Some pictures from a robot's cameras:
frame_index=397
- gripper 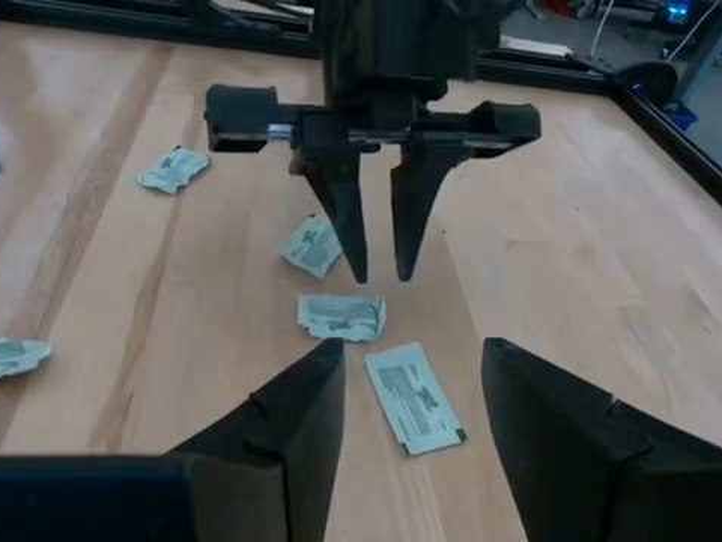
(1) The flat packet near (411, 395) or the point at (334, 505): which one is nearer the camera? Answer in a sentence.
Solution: Of the flat packet near (411, 395) and the point at (334, 505), the shallower in depth is the point at (334, 505).
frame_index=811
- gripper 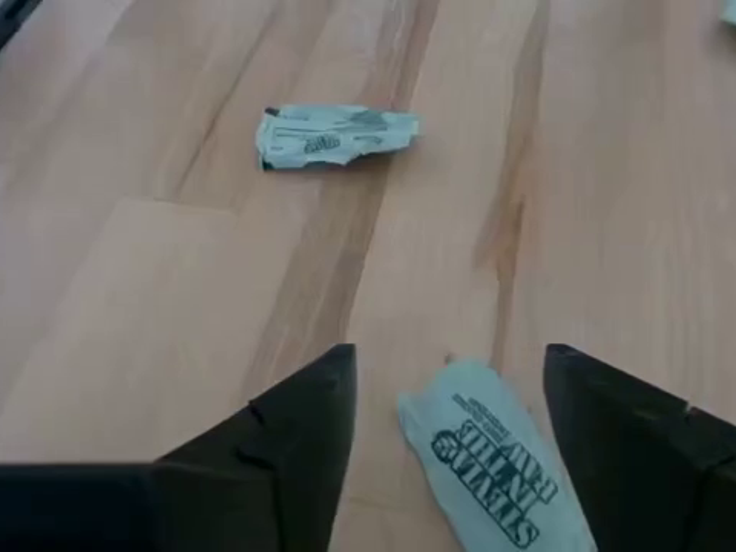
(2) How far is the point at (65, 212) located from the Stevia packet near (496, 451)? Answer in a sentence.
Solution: Going straight from the point at (65, 212) to the Stevia packet near (496, 451) covers 6.4 in.
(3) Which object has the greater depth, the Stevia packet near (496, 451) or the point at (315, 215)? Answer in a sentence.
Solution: Of the two, the Stevia packet near (496, 451) and the point at (315, 215), the farther is the point at (315, 215).
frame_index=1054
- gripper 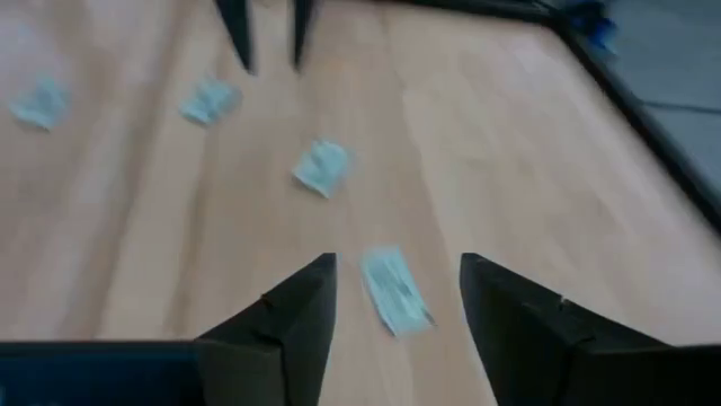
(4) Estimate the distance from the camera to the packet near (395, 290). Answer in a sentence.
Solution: The packet near (395, 290) has a depth from the camera of 10.3 in.
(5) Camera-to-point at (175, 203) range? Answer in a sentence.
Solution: Seen from the camera, the point at (175, 203) lies at a depth of 10.5 in.
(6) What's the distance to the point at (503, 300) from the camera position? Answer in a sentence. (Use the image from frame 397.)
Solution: Along the camera's viewing axis, the point at (503, 300) is 12.5 in out.
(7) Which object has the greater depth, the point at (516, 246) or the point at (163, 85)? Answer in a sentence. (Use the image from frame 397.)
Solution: Comparing the point at (163, 85) and the point at (516, 246), the more distant object is the point at (163, 85).
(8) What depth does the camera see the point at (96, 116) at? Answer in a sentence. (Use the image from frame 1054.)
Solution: The depth of the point at (96, 116) is 11.7 in.
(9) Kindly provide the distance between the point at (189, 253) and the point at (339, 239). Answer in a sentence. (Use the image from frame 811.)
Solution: distance from the point at (189, 253) to the point at (339, 239) is roughly 1.9 in
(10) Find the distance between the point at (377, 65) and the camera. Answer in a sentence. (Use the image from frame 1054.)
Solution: The range from the camera to the point at (377, 65) is 16.7 in.
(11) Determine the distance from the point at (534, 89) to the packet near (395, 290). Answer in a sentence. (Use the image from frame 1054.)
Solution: The point at (534, 89) and the packet near (395, 290) are 13.9 in apart.
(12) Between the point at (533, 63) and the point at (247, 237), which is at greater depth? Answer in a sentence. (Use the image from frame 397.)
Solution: Between the point at (533, 63) and the point at (247, 237), the object deeper in the scene is the point at (533, 63).
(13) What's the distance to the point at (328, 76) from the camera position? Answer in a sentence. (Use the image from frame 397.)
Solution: The point at (328, 76) is at a depth of 10.1 in.
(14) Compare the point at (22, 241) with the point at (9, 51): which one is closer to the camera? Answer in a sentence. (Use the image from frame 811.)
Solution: Weighing the point at (22, 241) against the point at (9, 51) for camera distance, the nearer is the point at (22, 241).
